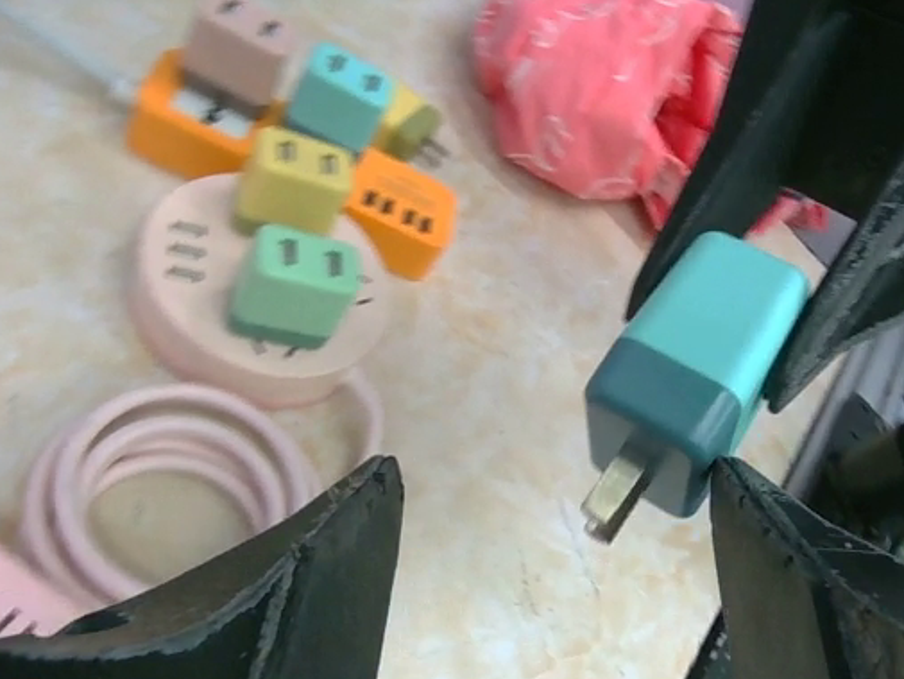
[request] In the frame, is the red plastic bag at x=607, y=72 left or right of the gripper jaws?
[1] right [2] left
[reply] 1
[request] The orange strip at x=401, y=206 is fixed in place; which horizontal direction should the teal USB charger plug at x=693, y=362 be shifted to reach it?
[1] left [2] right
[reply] 1
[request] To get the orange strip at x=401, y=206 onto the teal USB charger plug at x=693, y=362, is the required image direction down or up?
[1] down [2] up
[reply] 1
